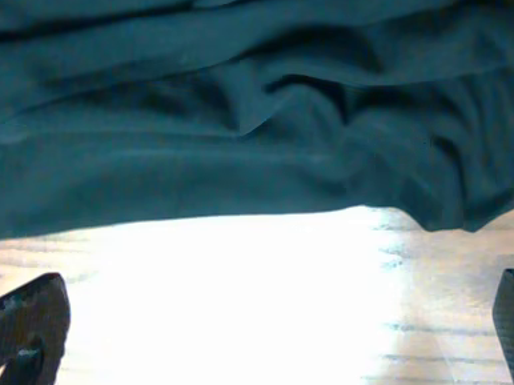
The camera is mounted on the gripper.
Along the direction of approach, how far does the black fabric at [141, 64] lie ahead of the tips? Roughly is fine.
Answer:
16 cm
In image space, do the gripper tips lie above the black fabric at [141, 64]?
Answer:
no
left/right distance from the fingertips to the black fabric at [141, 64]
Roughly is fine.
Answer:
7 cm to the left
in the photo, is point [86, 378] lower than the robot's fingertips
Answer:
yes
